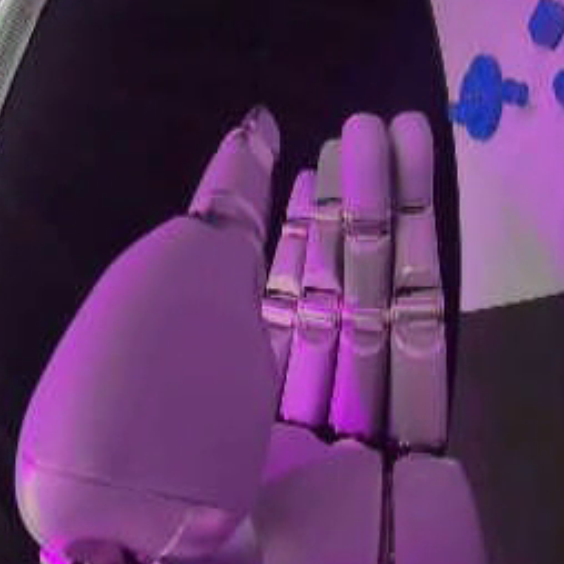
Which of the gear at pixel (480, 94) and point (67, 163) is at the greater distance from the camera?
point (67, 163)
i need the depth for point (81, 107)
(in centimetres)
around 86.1cm
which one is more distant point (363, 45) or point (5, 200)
point (5, 200)
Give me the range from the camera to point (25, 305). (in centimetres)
around 82.8cm
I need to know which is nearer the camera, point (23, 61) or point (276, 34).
point (276, 34)
